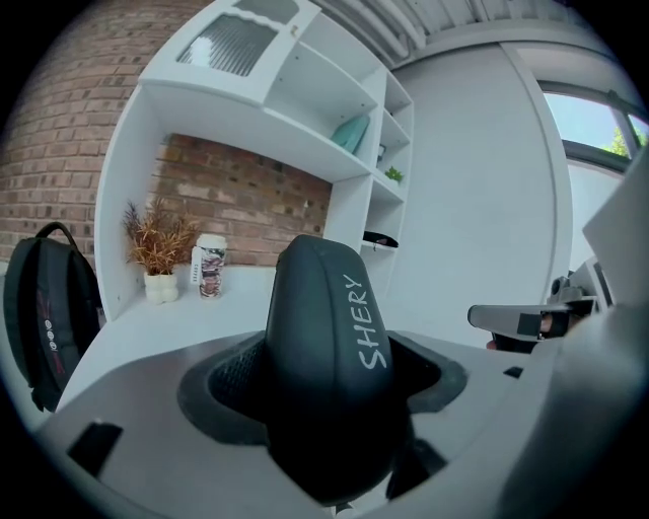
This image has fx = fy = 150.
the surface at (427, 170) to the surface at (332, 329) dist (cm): 85.8
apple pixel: no apple in this image
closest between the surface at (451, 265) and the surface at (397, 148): surface at (451, 265)
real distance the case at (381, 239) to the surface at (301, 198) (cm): 41.0
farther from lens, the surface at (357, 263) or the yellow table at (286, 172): no yellow table visible
